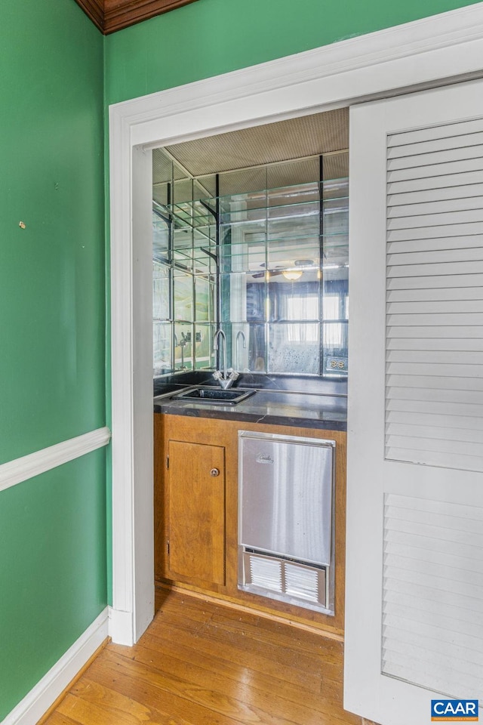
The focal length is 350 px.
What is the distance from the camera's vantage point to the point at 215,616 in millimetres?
1638

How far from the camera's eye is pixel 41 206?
116 centimetres

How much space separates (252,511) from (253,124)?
1560 mm

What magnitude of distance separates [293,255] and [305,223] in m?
0.22

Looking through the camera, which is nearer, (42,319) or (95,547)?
(42,319)

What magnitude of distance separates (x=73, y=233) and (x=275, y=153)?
1465mm

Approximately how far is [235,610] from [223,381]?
49.3 inches

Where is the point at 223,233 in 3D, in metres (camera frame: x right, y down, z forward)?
(-0.13, -0.93, 2.49)

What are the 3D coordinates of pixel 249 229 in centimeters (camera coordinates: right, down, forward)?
(6, -93, 242)

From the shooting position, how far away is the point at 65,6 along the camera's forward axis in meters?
1.23

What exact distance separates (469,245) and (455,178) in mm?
205

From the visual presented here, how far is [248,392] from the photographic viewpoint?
2150 millimetres

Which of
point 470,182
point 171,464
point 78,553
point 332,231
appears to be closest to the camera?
point 470,182

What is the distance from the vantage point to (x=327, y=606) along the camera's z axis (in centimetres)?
146

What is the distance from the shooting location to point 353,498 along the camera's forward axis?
3.87 feet

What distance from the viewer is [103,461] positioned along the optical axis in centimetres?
150

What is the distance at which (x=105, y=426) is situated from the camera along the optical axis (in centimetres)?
150

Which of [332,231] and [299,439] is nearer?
[299,439]

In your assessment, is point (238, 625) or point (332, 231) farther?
point (332, 231)

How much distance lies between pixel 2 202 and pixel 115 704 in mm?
1717

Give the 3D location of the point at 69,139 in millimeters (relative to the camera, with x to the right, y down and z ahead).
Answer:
(-632, -818, 1270)

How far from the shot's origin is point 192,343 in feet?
8.11

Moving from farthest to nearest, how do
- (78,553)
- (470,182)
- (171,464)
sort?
(171,464) → (78,553) → (470,182)
